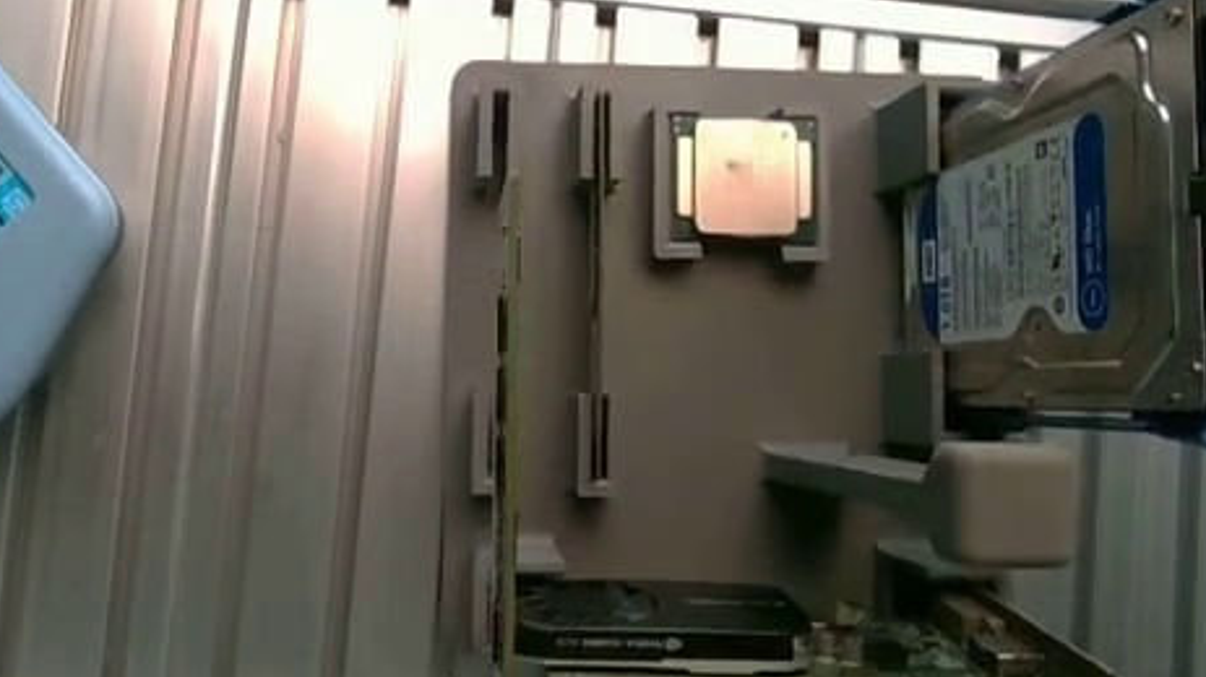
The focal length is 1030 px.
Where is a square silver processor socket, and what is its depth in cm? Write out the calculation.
Location: (741, 167)
Edges: (678, 178), (811, 178)
Size in the image = 811 - 678 = 133 px
Actual size ≈ 4.8 cm
Depth = focal length * actual size / size in the image = 1030 * 4.8 / 133 = 37.2 cm
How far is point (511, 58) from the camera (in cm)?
39.3
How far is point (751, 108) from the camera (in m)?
0.39
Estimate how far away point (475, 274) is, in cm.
37.7
